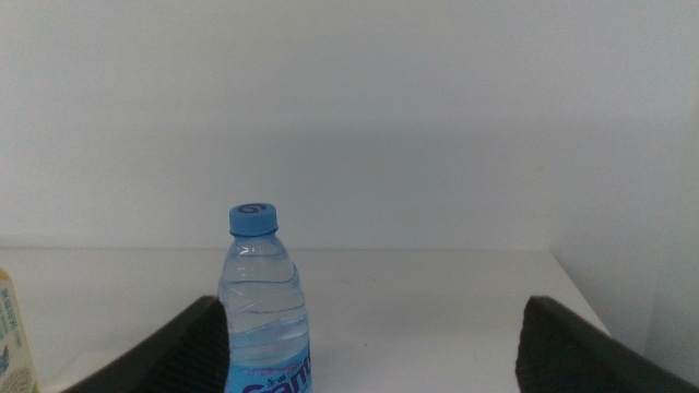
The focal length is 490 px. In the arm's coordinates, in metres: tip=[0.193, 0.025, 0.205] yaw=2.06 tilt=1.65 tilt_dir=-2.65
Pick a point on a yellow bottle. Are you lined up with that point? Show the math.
Yellow bottle: at (18, 372)
Spot straight below the gripper: below the image
Gap right in the image ≈ -0.243 m
Gap up in the image ≈ 0.191 m
Image right, in the arm's axes = (cos(yaw), sin(yaw)) = (cos(2.06), sin(2.06)) = (-0.470, 0.883)
Image up, in the arm's axes = (-sin(yaw), cos(yaw)) = (-0.883, -0.470)
Move = gap right · image right + gap up · image up = -0.243 · (-0.470, 0.883) + 0.191 · (-0.883, -0.470) = (-0.054, -0.304) m
Target = tip + move = (0.193, 0.025) + (-0.054, -0.304) = (0.139, -0.279) m
Distance to move = √((-0.054)² + (-0.304)²) = 0.309 m
Lined up (within 0.02 m)? 0.309 ≥ 0.02, so no
